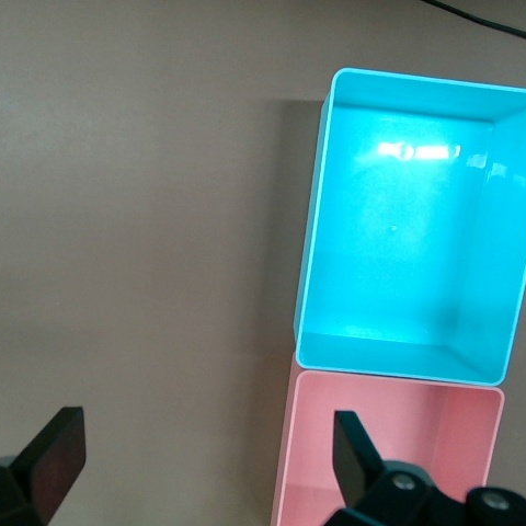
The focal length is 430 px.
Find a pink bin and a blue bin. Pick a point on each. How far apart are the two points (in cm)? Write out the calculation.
Pink bin: pixel (438, 426), depth ≈ 59.3 cm
Blue bin: pixel (431, 174), depth ≈ 54.1 cm
Offset across the image ≈ 34.6 cm
Depth offset = 59.3 − 54.1 = 5.2 cm
Total distance = √(offset across the image² + depth offset²) = √(34.6² + 5.2²) = 35.0 cm
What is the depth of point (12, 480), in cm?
10.9
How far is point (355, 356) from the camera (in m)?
0.513
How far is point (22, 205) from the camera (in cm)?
54.3
